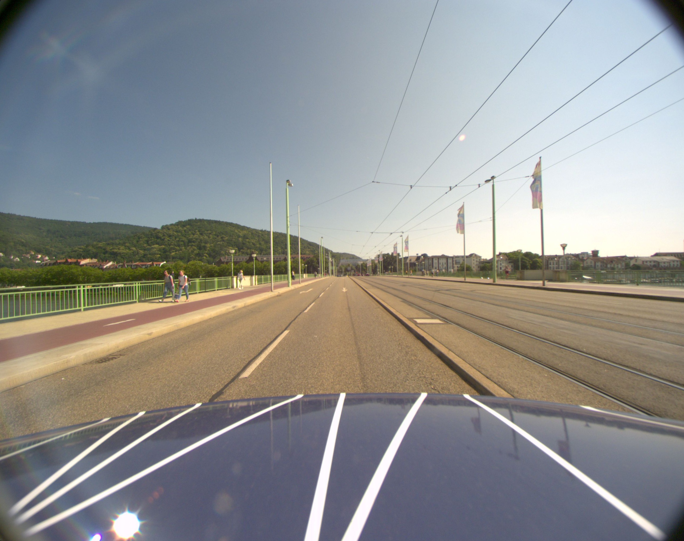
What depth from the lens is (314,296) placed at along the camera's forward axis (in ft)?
55.1

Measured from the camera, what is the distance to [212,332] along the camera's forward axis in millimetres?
7260

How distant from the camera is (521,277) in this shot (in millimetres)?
26878

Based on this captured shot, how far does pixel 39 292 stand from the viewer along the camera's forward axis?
26.2 feet

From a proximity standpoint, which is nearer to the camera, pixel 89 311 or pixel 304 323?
pixel 304 323

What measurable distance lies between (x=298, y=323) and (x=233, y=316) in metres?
3.48

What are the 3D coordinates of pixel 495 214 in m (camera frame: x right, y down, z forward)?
(15.35, -5.95, 24.23)

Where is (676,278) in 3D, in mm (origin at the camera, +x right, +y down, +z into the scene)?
(19914, 308, 14359)

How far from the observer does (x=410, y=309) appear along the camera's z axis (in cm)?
953

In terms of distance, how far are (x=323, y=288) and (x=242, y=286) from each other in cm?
784

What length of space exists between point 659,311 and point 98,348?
1744cm

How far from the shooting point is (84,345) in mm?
5412

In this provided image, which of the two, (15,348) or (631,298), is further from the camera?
(631,298)

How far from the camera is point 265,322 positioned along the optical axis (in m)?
8.47

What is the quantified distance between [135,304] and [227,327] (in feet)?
24.5

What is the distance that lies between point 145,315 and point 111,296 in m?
2.87

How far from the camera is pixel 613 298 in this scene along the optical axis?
12760 millimetres

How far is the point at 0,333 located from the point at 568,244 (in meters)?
33.3

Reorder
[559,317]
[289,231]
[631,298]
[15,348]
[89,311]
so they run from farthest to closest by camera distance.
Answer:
[289,231], [631,298], [89,311], [559,317], [15,348]

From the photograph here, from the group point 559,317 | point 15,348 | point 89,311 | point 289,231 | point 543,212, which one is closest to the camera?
point 15,348

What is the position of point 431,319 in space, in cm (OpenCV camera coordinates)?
(281, 146, 761)

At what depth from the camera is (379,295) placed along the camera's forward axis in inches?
594

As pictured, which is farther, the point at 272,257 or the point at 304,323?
the point at 272,257
